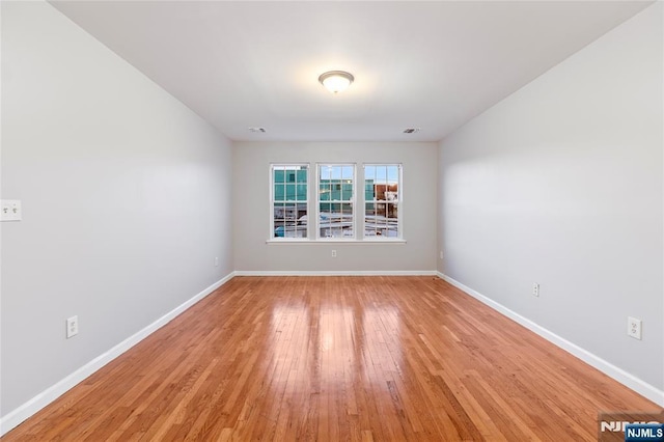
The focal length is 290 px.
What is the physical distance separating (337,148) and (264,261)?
8.49 ft

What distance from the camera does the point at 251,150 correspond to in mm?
5562

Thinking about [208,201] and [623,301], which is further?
[208,201]

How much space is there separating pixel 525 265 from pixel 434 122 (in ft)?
7.80

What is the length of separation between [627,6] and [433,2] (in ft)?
4.20

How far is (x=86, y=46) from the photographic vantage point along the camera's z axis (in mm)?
2176

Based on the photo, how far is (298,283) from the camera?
4996 millimetres

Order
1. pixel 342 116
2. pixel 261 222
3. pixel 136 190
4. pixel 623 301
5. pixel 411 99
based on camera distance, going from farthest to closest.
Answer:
pixel 261 222 > pixel 342 116 > pixel 411 99 > pixel 136 190 > pixel 623 301

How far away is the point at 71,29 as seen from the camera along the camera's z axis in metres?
2.04

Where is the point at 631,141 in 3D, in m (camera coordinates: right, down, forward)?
(2.09, -0.55, 2.04)

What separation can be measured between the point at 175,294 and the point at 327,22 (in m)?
3.20

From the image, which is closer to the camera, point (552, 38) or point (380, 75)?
point (552, 38)

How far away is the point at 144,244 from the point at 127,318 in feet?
2.23

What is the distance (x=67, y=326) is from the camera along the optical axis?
2.00 metres

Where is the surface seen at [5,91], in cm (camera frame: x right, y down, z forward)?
(-183, -72, 164)

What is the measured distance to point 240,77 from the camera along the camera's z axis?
2865 mm

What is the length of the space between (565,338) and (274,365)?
2523 millimetres

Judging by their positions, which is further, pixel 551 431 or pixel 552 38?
pixel 552 38

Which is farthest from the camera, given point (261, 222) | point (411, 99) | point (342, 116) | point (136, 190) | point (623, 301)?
point (261, 222)

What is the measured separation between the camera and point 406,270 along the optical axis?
18.6ft

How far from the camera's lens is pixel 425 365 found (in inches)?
90.7

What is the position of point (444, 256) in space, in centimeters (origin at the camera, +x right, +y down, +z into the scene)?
(204, 65, 531)

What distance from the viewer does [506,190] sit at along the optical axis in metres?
3.44
